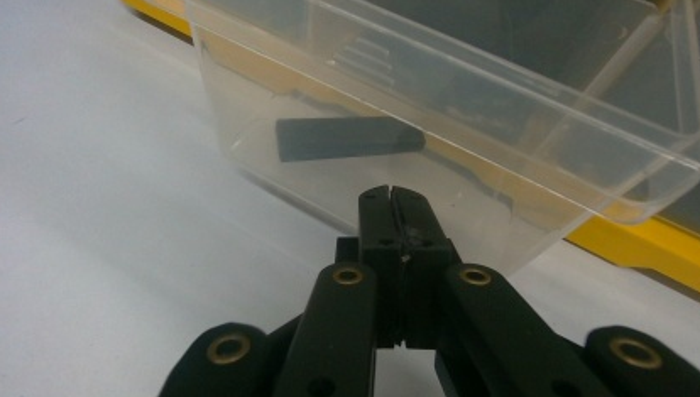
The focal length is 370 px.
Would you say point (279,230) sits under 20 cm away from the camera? Yep.
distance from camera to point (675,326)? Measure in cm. Roughly 16 cm.
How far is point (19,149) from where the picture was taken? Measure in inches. Roughly 6 in.
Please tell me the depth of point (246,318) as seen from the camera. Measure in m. Roughly 0.14 m.
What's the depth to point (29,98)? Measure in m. Roughly 0.18 m.
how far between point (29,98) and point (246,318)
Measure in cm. Roughly 16 cm.
